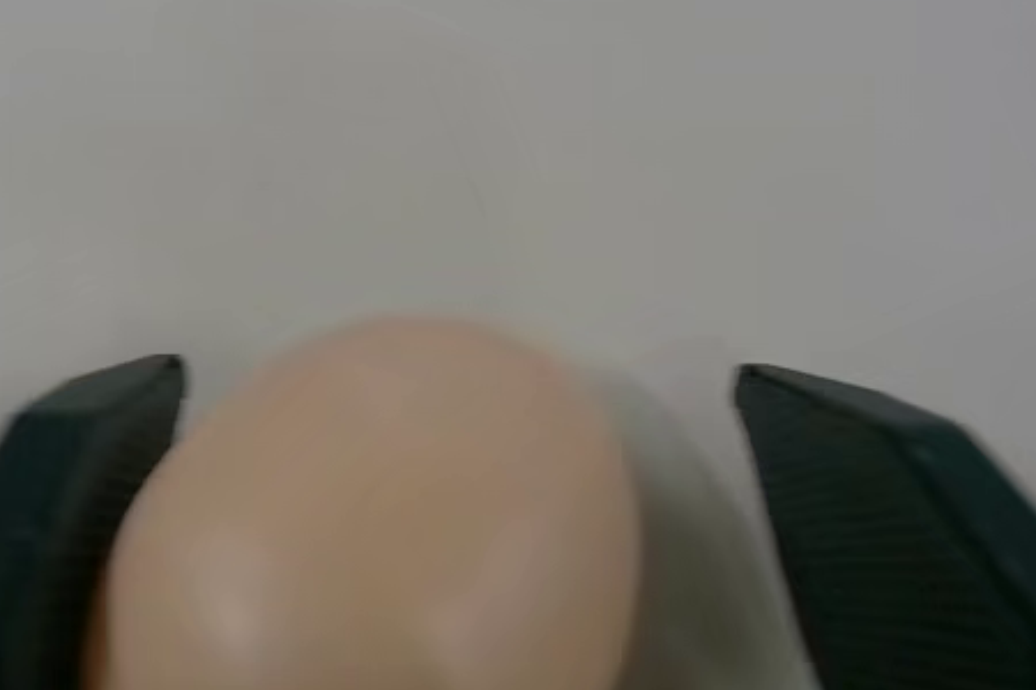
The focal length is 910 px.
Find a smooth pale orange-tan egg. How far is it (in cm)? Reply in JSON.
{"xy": [362, 631], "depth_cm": 6.4}
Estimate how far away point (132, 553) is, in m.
0.070
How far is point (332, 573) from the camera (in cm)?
6.6
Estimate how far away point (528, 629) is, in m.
0.067
